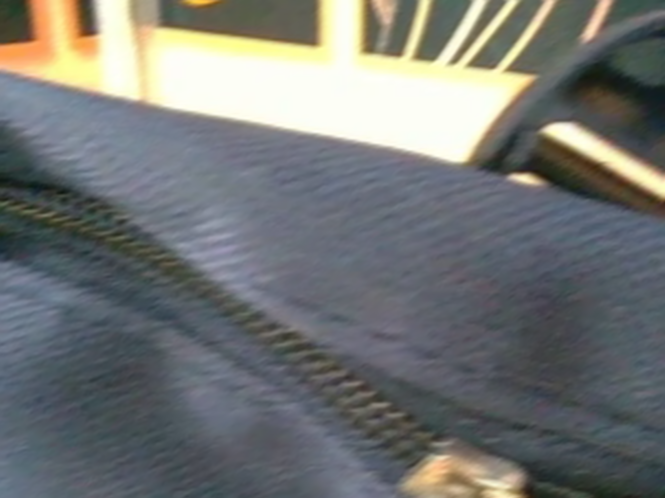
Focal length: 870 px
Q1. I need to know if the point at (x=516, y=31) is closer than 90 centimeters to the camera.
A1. Yep

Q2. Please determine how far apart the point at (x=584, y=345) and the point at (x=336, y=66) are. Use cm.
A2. 66.8 centimeters

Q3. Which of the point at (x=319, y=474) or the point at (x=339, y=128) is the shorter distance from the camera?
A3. The point at (x=319, y=474)

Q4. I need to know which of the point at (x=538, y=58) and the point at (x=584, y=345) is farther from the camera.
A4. The point at (x=538, y=58)

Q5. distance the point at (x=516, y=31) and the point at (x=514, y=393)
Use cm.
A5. 57.3 centimeters

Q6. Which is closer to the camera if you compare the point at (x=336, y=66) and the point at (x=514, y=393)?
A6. The point at (x=514, y=393)

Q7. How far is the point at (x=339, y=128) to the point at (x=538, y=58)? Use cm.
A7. 18.9 centimeters

